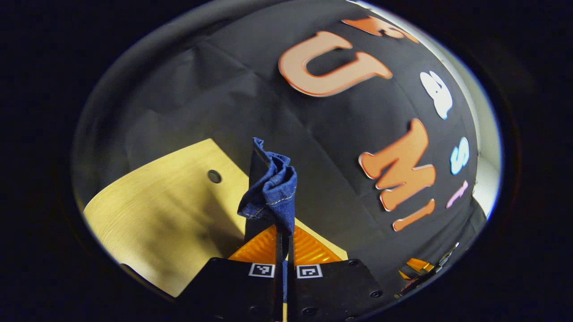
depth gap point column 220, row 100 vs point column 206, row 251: 0.19 meters
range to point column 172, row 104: 0.38 meters
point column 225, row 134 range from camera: 0.53 meters
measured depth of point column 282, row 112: 0.45 meters
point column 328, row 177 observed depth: 0.52 meters
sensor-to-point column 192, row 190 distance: 0.35 meters
